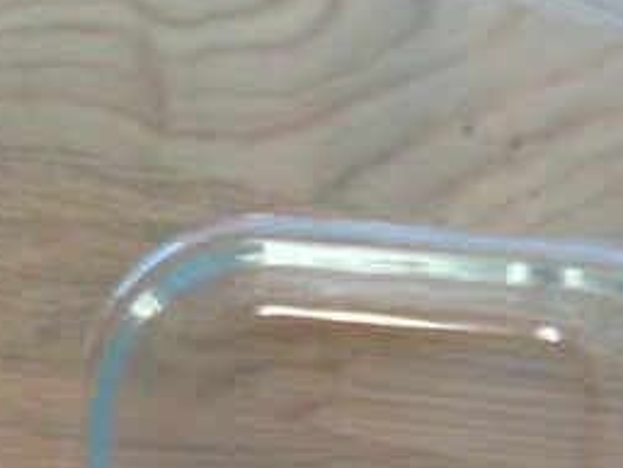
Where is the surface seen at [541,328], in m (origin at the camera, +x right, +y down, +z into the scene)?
(0.052, 0.022, 0.328)

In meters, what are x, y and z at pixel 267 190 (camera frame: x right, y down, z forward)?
(-0.010, -0.010, 0.327)

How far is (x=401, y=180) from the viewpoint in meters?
0.327

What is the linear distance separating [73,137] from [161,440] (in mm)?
70

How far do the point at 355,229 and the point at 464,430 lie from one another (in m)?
0.052

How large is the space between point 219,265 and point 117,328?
26 millimetres

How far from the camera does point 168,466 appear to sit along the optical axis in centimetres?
32.8

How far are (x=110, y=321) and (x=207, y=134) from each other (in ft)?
0.153

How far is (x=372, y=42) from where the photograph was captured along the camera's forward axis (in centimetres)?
32.6

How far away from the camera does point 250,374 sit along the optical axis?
328 mm

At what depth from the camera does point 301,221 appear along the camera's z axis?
327 millimetres

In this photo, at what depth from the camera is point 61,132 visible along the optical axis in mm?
326

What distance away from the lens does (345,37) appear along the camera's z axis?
12.83 inches

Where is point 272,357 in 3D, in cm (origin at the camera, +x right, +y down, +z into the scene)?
(-0.9, 2.8, 32.7)

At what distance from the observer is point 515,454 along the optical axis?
32.8 centimetres

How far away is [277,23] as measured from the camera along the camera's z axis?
1.068ft

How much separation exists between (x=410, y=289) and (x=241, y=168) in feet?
0.154

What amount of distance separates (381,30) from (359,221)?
43mm
